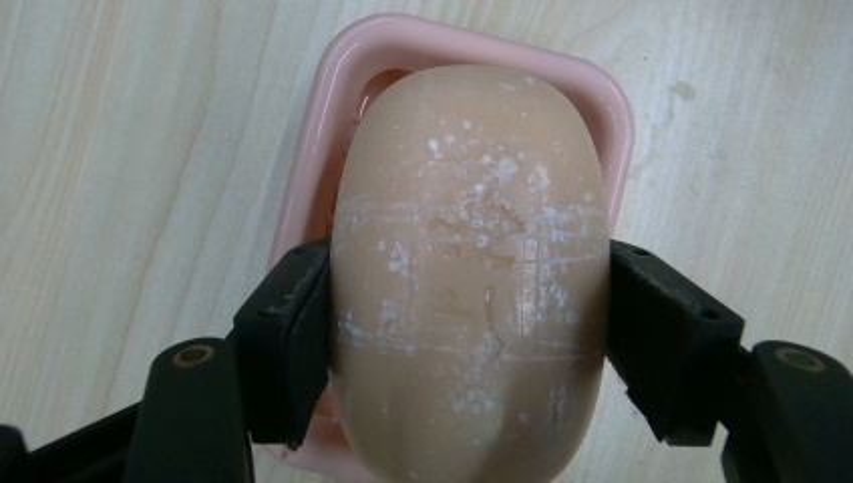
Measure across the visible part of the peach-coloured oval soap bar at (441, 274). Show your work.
Real size ≈ 5.2 cm
Edges: (332, 274), (608, 274)
Size in the image = 608 - 332 = 276 px
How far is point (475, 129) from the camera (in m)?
0.077
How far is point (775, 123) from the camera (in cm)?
14.5
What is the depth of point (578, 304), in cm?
7.8
